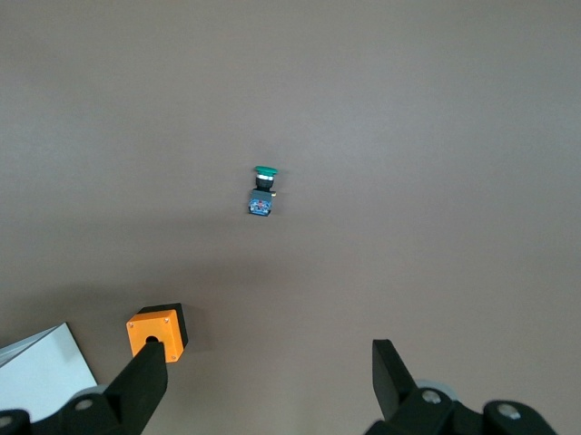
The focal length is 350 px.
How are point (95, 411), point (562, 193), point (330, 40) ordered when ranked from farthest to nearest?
point (562, 193)
point (330, 40)
point (95, 411)

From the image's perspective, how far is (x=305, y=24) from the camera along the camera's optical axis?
0.558 meters

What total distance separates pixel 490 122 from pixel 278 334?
0.517m

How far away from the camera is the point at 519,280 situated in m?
0.620

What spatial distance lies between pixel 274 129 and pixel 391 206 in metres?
0.237

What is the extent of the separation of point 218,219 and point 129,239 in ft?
0.526

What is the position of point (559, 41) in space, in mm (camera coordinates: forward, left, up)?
(561, -430, 287)

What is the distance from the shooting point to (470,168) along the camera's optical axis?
23.30 inches

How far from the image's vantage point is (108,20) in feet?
1.825

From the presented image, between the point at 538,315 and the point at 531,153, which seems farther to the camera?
the point at 538,315

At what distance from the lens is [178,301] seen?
62.5cm

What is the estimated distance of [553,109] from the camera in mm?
577

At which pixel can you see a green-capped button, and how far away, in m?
(263,190), 0.581 m

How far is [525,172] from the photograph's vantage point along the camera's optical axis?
593 millimetres

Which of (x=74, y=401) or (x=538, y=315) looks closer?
(x=74, y=401)

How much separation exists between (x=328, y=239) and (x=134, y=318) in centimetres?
34.8

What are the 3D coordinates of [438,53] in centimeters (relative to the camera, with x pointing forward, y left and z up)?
(56.4, -23.7, 26.9)

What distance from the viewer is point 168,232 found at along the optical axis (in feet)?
1.991
